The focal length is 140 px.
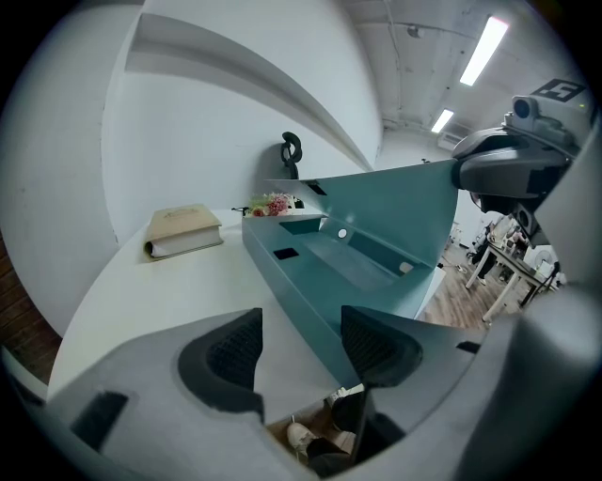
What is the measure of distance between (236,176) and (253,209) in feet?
1.664

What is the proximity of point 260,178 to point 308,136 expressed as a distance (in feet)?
2.113

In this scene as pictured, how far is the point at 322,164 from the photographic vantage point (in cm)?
147.5

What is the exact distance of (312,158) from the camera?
1273 millimetres

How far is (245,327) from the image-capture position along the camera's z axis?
7.0 cm

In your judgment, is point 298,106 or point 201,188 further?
point 298,106

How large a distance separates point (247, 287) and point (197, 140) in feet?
2.272

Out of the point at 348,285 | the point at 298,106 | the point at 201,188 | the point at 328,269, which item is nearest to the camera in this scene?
the point at 348,285

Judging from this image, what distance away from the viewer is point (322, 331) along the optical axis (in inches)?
4.25

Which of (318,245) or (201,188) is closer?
(318,245)

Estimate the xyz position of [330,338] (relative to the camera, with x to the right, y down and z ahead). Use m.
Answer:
(0.024, 0.082, 0.100)

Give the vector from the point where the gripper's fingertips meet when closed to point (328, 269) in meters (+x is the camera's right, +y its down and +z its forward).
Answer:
(0.026, -0.015, 0.058)

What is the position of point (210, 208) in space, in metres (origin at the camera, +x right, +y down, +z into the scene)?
(-0.475, -0.158, 0.664)

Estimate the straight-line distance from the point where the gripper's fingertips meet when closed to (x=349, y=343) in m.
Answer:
0.044

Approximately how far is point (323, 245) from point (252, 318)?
0.261 meters

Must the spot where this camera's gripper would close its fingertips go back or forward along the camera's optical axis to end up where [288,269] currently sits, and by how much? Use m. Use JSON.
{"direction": "forward", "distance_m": 0.051}

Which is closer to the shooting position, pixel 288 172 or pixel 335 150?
pixel 288 172

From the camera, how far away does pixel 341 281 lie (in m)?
0.151

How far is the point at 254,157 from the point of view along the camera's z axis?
0.767 metres

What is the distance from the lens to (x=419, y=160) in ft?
11.385

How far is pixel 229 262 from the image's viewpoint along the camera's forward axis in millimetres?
241

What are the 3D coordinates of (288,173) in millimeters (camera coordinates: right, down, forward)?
(-98, -520, 1073)

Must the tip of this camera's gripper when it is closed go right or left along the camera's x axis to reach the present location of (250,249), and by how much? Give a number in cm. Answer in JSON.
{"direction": "left", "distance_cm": 10.2}

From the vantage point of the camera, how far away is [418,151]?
3.400 m

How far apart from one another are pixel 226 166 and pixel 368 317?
835mm

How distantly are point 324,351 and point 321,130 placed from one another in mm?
1631

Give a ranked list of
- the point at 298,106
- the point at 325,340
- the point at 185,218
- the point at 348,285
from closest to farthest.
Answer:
the point at 325,340
the point at 348,285
the point at 185,218
the point at 298,106
